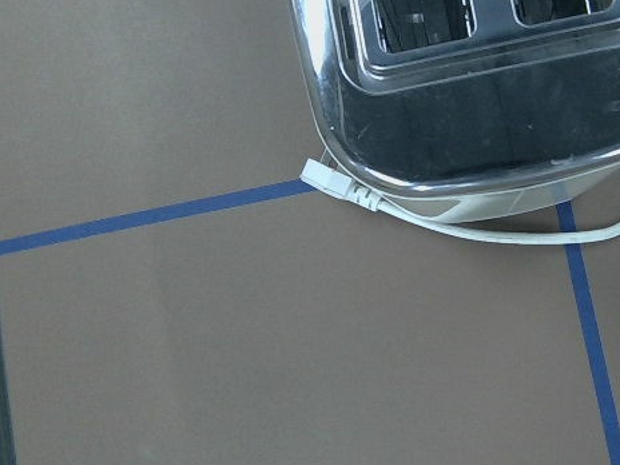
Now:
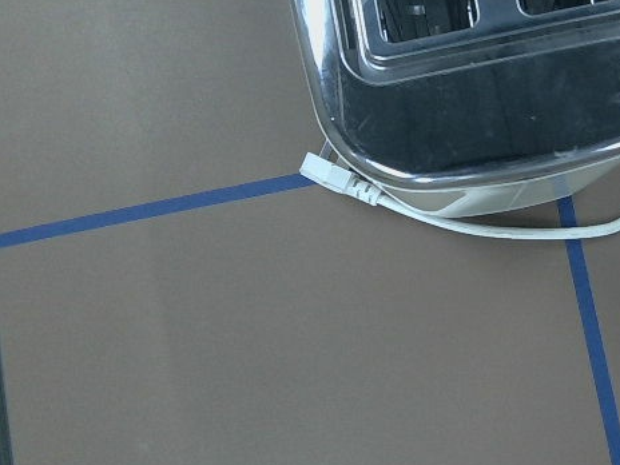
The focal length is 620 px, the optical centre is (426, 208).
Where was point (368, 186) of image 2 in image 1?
[368, 192]
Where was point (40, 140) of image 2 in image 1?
[43, 148]
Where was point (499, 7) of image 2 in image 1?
[496, 16]
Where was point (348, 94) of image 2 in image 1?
[347, 104]
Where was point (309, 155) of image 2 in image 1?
[310, 162]
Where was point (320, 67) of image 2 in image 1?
[319, 77]
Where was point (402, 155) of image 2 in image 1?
[401, 164]
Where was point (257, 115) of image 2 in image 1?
[258, 122]
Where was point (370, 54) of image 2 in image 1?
[369, 63]
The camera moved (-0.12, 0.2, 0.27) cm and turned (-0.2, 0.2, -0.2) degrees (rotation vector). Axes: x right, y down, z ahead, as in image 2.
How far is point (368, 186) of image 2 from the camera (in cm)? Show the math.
Match in image 1: (368, 192)
Lens distortion: small
With the camera's turn undone = (368, 192) rotated by (0.2, -0.2, 0.2) degrees = (366, 190)
Shift in y = 190 - 186 = 4 px, too small to triangulate
Depth by eye: about 39.2 cm
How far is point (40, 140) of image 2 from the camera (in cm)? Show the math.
Match in image 1: (43, 148)
Lens distortion: small
With the camera's turn undone = (43, 148) rotated by (0.2, -0.2, 0.2) degrees = (40, 144)
Shift in y = 144 - 140 = 4 px, too small to triangulate
Depth by eye: about 43.0 cm
